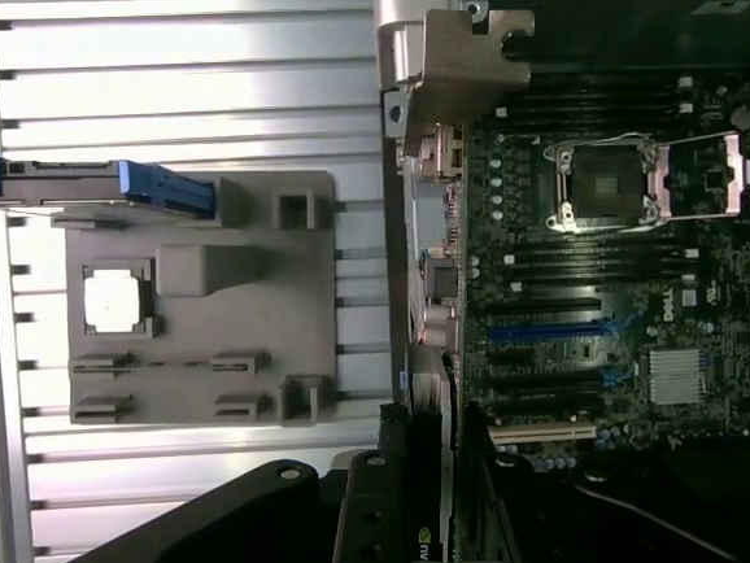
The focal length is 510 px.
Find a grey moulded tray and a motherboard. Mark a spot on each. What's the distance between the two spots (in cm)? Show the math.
Grey moulded tray: pixel (204, 318), depth ≈ 42.2 cm
Motherboard: pixel (613, 195), depth ≈ 41.3 cm
Difference in the image plane ≈ 35.0 cm
Depth difference = 42.2 − 41.3 = 0.9 cm
Total distance = √(difference in the image plane² + depth difference²) = √(35.0² + 0.9²) = 35.0 cm
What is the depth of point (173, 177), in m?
0.31
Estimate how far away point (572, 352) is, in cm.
41.9
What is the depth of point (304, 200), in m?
0.39
